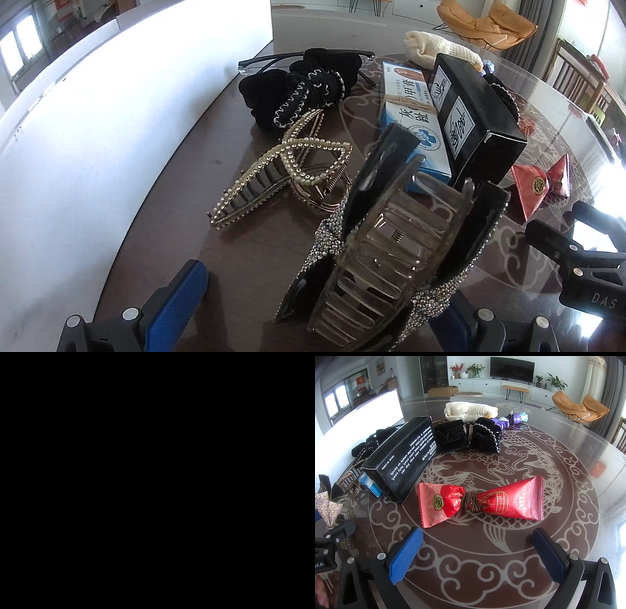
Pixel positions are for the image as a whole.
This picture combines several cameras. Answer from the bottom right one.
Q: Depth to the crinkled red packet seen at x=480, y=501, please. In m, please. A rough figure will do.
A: It's roughly 0.11 meters from the lens.
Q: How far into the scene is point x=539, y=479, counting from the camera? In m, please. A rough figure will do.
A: Point x=539, y=479 sits about 0.11 meters away.
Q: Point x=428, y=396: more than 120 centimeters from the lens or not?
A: yes
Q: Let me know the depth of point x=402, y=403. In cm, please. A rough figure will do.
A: 49 centimeters from the camera.
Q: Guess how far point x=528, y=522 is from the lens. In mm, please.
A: Close to 114 millimeters.
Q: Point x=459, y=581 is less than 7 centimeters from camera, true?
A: no
